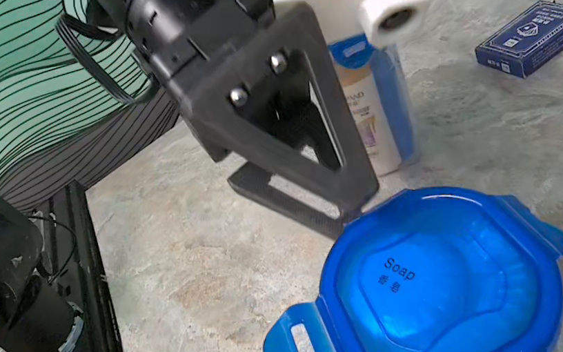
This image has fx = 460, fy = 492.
Where in the image do you see a dark-blue card box, and how far from the camera (in inches)?

(537, 37), 19 inches

